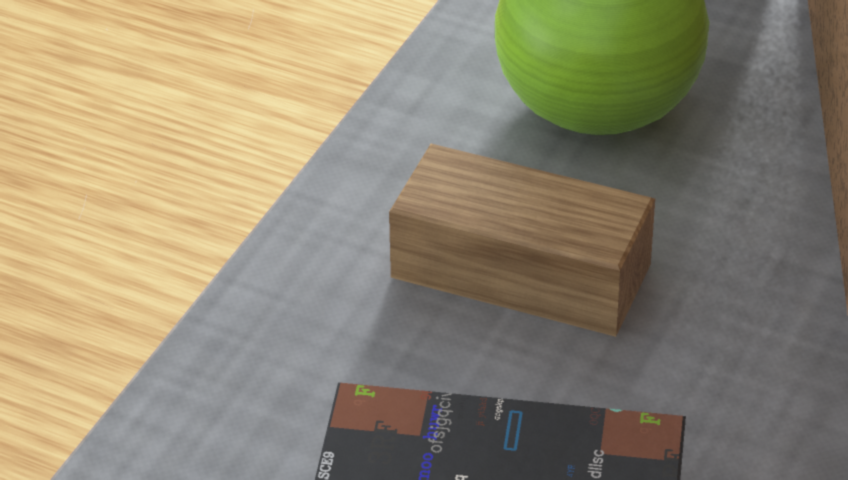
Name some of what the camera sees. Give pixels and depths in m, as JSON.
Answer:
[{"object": "block", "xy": [522, 238], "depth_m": 0.652}]

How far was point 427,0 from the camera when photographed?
1991mm

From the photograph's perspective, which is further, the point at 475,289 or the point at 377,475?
the point at 475,289

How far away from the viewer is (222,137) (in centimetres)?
186.4

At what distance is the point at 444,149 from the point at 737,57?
11.9cm

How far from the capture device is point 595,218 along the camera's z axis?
0.66 meters

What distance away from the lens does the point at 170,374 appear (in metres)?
0.65

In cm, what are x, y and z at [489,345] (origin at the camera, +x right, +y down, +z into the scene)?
(1.8, 2.8, 65.9)

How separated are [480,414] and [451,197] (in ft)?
0.29

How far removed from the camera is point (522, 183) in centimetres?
66.8

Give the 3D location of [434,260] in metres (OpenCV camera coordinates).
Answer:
(0.003, 0.006, 0.667)

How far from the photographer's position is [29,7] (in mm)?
1989

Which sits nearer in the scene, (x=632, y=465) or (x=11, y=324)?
(x=632, y=465)

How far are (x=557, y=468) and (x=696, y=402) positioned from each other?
75 mm

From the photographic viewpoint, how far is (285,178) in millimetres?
1828

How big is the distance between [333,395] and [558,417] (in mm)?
77

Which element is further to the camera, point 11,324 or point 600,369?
point 11,324

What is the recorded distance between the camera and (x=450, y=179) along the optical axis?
0.67m
